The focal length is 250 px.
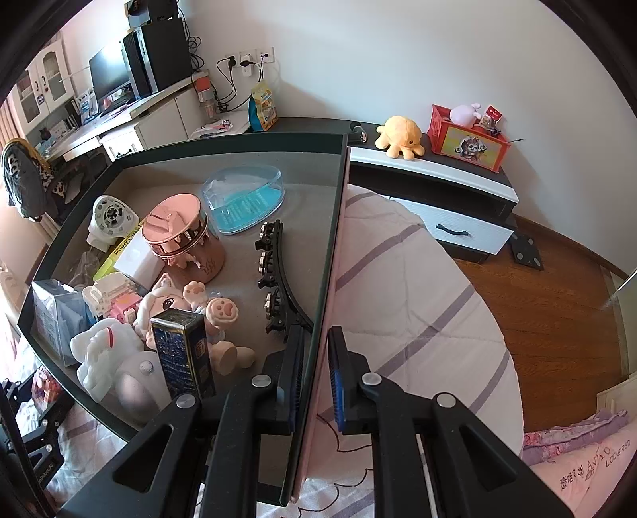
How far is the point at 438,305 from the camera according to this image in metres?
0.152

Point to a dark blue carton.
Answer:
[183,354]

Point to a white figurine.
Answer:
(107, 358)

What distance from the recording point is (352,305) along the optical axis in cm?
15.7

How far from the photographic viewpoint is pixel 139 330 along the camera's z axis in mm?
116

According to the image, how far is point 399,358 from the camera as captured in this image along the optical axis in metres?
0.135

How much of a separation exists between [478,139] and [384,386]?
1.059 meters

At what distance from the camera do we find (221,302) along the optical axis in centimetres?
11.3

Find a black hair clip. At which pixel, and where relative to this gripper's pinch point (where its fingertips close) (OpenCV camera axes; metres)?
[278, 275], offset (-0.023, -0.035, 0.025)

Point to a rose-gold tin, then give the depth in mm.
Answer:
(179, 235), 128 mm

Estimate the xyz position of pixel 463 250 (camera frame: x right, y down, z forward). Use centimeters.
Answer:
(69.5, -10.7, 98.8)

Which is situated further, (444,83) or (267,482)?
(444,83)

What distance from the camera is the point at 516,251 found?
1.025 meters

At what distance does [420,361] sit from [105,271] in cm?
25.6

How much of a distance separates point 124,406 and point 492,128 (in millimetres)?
1283

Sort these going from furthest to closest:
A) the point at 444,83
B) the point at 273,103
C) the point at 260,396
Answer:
the point at 273,103
the point at 444,83
the point at 260,396

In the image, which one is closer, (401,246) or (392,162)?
(401,246)

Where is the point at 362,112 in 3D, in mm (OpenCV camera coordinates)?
(229, -747, 949)

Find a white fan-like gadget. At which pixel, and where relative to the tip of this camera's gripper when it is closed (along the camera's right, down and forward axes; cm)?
(111,217), offset (-20.1, -9.2, 4.8)

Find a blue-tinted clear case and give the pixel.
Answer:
(243, 199)

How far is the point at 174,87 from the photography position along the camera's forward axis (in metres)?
0.713

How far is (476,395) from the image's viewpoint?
115 millimetres

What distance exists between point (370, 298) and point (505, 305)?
3.722 ft
